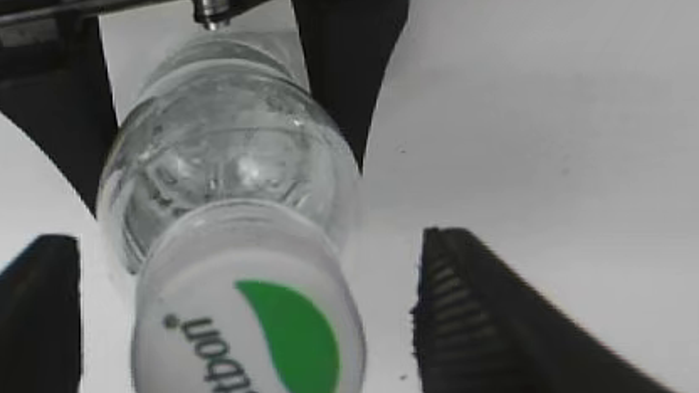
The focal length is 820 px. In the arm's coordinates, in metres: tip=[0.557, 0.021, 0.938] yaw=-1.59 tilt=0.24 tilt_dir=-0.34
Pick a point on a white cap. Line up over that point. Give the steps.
White cap: pixel (247, 363)
Where the gripper would land: (255, 294)
Offset right in the image ~ -0.003 m
Offset up in the image ~ -0.002 m
Image right, in the arm's axes = (cos(yaw), sin(yaw)) = (cos(-1.59), sin(-1.59)) = (-0.019, -1.000)
Image up, in the arm's axes = (-sin(yaw), cos(yaw)) = (1.000, -0.019)
Move = offset right * image right + offset up * image up = -0.003 * (-0.019, -1.000) + (-0.002) * (1.000, -0.019) = (-0.002, 0.003) m
Target = tip + move = (0.557, 0.021) + (-0.002, 0.003) = (0.555, 0.024) m
Length of the move = sqrt((-0.002)**2 + 0.003**2) = 0.004 m
Lined up already (within 0.02 m)? 0.004 < 0.02, so yes
